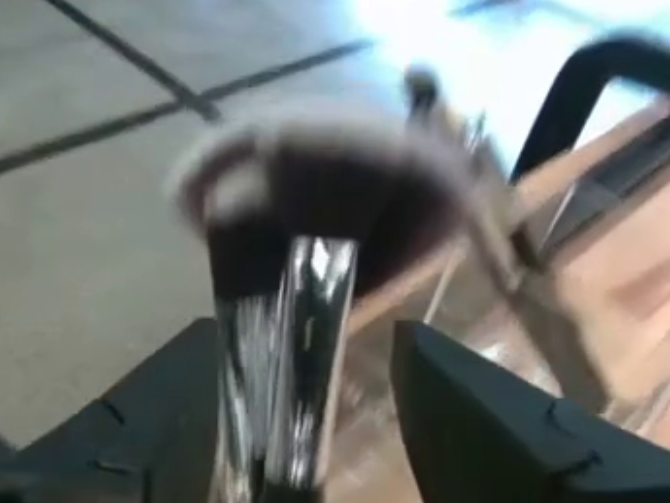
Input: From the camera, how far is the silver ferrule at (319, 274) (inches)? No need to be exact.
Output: 5 inches
